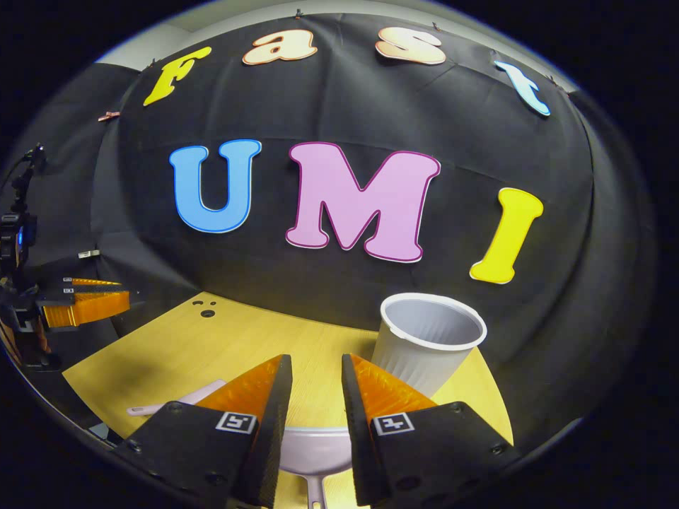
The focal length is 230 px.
- the surface at [271, 196] observed depth: 52.2 centimeters
- the surface at [177, 232] observed depth: 57.8 centimeters
- the surface at [126, 285] observed depth: 47.2 centimeters
- the surface at [257, 152] observed depth: 46.6 centimeters
- the surface at [368, 206] observed depth: 49.4 centimeters
